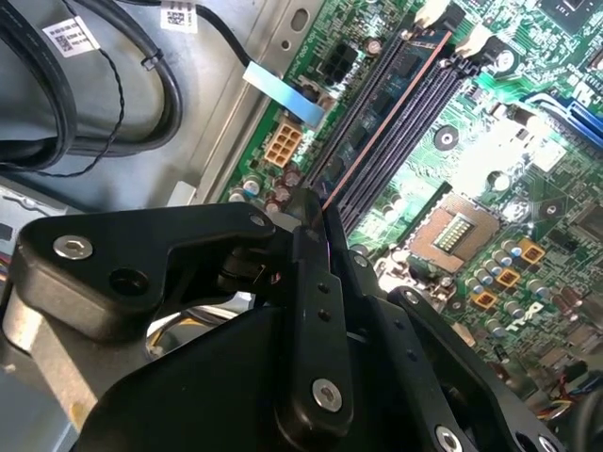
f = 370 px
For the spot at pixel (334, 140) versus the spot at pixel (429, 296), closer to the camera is the spot at pixel (334, 140).
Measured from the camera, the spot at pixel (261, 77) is 14.7 cm away.
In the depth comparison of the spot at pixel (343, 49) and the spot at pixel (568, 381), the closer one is the spot at pixel (343, 49).
